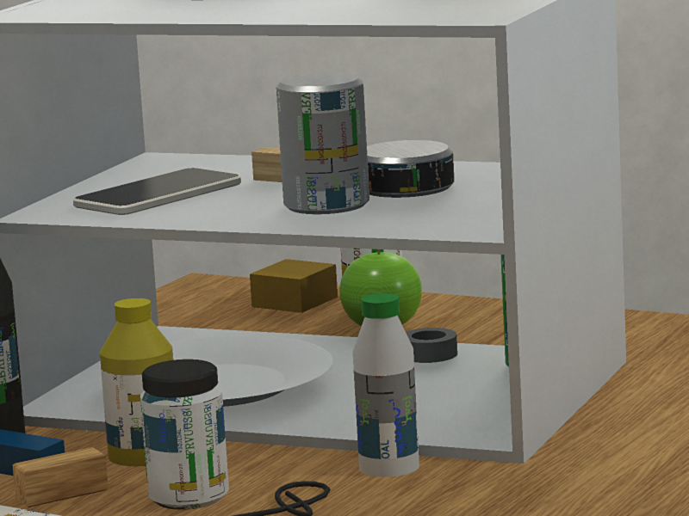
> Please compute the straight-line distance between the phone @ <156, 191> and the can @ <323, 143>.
roughly 0.19 m
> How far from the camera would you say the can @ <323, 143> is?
roughly 2.15 m
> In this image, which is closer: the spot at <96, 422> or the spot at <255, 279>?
the spot at <96, 422>
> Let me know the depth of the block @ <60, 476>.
roughly 2.04 m
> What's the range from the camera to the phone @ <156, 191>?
roughly 2.26 m
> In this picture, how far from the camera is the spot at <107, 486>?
roughly 2.06 m
